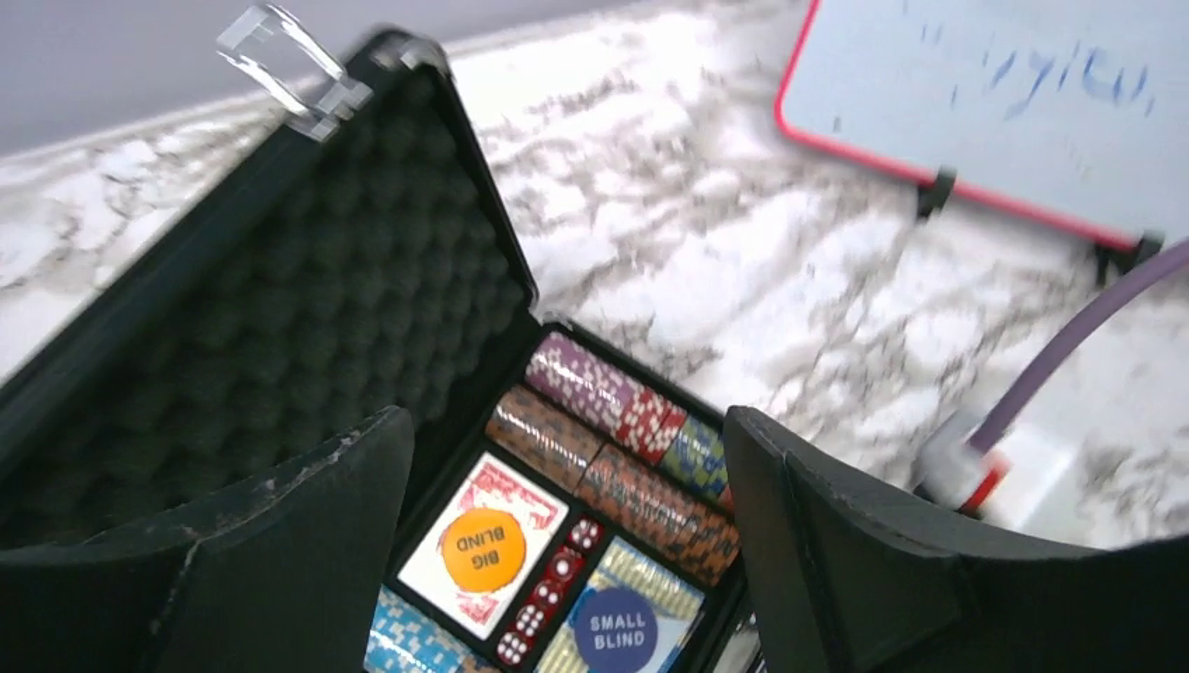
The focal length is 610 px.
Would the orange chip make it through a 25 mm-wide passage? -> No
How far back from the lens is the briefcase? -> Estimated at 261 mm.
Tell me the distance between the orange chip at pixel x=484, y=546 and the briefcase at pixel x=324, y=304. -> Somewhere around 178 mm.
